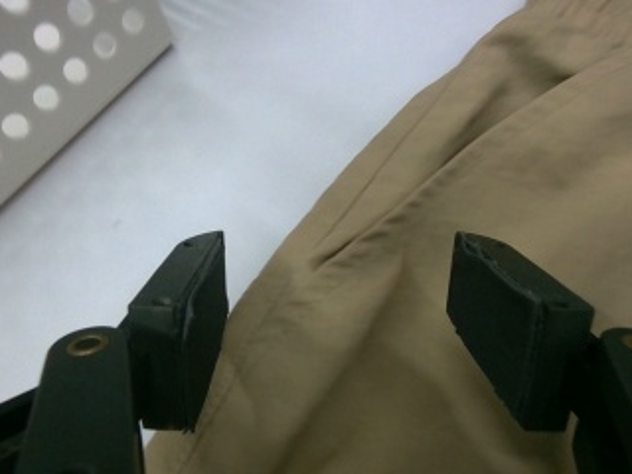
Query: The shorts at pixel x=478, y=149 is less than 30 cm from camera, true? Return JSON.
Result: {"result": true}
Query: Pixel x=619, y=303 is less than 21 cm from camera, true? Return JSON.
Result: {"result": true}
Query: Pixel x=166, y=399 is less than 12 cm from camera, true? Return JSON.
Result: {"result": true}
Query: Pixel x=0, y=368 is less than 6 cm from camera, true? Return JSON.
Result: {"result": false}
